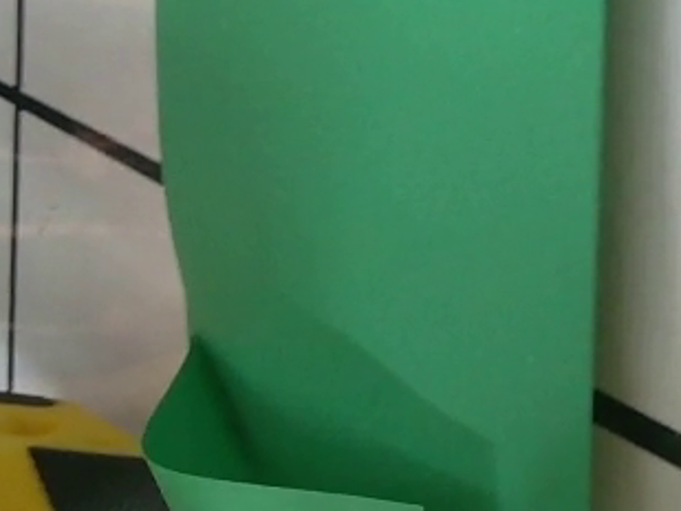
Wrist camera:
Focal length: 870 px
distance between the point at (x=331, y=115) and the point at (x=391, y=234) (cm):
2
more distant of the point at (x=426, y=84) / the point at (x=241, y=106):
point at (x=241, y=106)
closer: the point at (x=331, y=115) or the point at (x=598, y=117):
point at (x=598, y=117)
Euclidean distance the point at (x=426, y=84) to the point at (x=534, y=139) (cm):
2
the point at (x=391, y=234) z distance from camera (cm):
12
